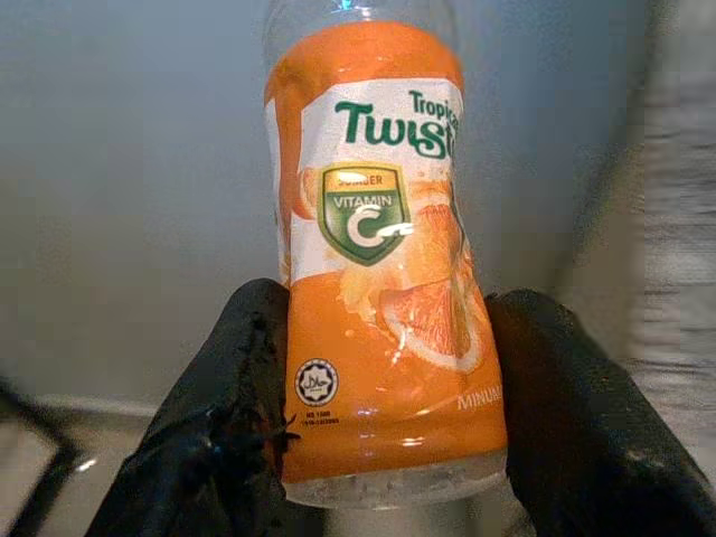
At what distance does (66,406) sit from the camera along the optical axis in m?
0.840

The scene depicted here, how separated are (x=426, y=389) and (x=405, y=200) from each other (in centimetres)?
3.5

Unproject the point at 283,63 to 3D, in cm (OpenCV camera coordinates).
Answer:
(-1.7, -4.5, 10.1)

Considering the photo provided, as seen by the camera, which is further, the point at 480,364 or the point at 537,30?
the point at 537,30

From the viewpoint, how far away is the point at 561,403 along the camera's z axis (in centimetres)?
6.6

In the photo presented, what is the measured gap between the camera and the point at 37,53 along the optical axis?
35.0 cm

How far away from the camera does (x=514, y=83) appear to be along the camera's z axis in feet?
1.084

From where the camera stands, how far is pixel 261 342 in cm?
7.5

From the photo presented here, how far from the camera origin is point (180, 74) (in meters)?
0.351

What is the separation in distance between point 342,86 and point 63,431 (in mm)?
1009

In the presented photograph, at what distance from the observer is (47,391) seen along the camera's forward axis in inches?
33.07

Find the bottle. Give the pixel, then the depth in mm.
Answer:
(380, 281), 81 mm

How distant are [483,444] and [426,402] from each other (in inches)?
0.48

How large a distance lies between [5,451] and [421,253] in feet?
3.476

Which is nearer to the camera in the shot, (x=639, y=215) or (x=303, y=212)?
(x=303, y=212)

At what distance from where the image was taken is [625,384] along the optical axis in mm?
66

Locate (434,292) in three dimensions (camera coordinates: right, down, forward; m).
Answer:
(0.013, 0.005, 0.081)

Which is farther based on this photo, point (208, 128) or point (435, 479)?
point (208, 128)
